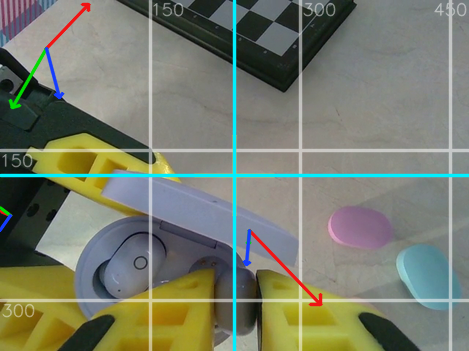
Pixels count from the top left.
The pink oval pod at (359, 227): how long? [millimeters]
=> 62 mm
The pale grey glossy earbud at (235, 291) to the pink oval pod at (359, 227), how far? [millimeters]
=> 240 mm
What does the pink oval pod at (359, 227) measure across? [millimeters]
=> 42 mm
